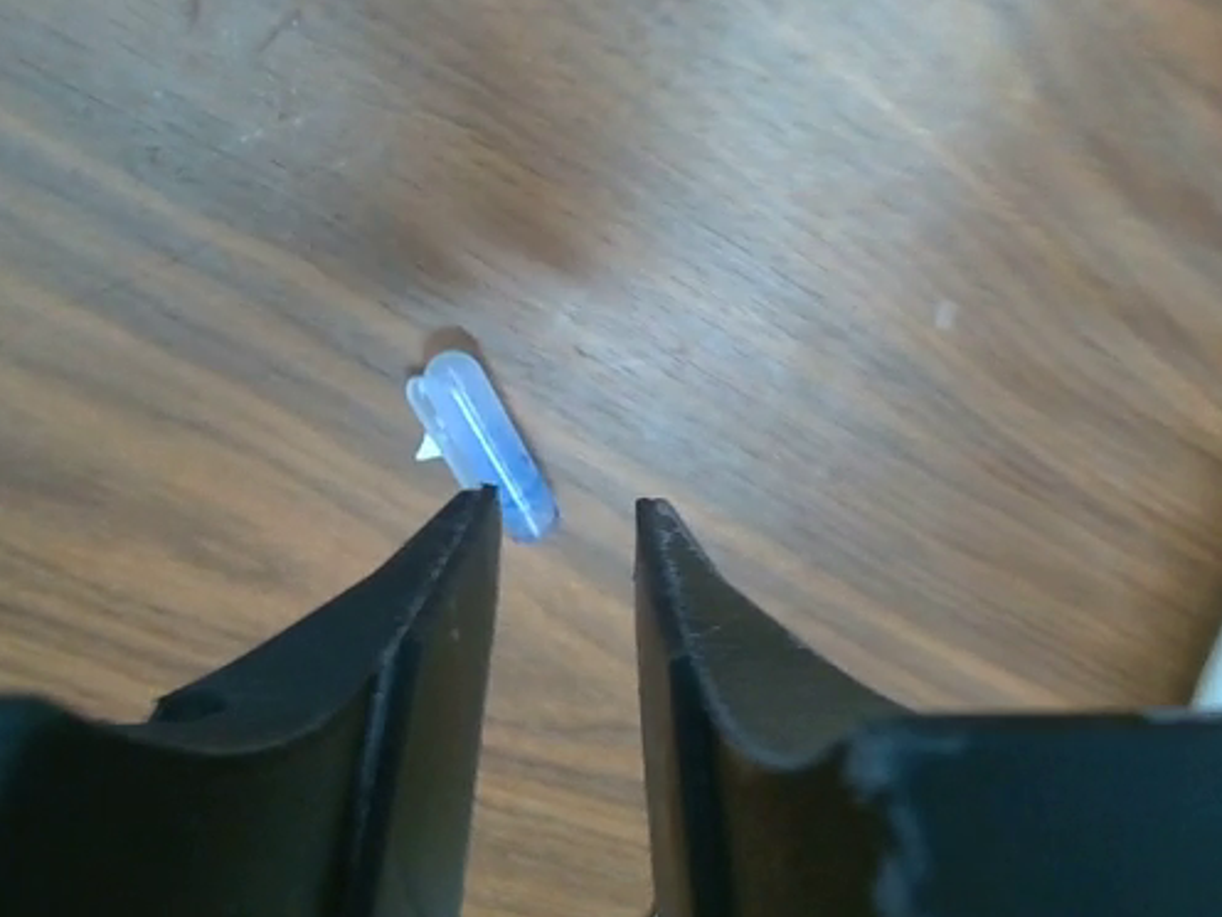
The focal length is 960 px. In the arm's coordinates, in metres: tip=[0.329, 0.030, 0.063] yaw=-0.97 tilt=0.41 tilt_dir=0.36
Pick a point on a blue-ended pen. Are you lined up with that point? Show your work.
Blue-ended pen: at (466, 422)
Where the gripper would land: (547, 368)
Gap right in the picture ≈ -0.017 m
Gap up in the picture ≈ -0.012 m
Picture right, in the arm's axes = (cos(yaw), sin(yaw)) = (cos(-0.97), sin(-0.97)) = (0.565, -0.825)
Picture up, in the arm's axes = (-sin(yaw), cos(yaw)) = (0.825, 0.565)
Move = gap right × picture right + gap up × picture up = -0.017 × (0.565, -0.825) + (-0.012) × (0.825, 0.565) = (-0.020, 0.007) m
Goal = tip + move = (0.329, 0.030) + (-0.020, 0.007) = (0.309, 0.037) m
Length of the move = √((-0.020)² + 0.007²) = 0.021 m
Lined up (within 0.02 m)? 0.021 ≥ 0.02, so no
